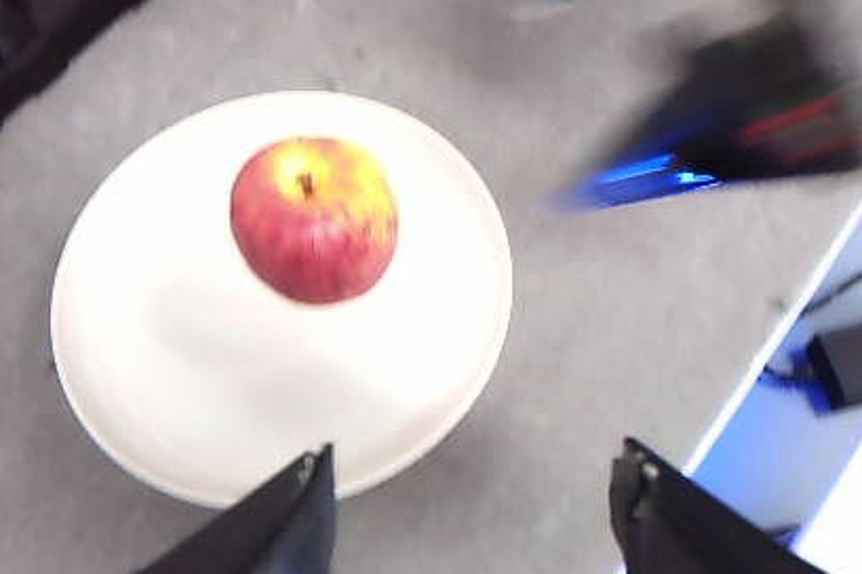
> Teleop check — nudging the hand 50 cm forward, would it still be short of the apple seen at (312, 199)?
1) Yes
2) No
2
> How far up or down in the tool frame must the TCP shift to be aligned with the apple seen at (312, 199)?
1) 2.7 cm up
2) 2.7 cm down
2
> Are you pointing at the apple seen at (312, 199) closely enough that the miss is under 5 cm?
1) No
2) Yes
1
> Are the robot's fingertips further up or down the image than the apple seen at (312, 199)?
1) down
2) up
1
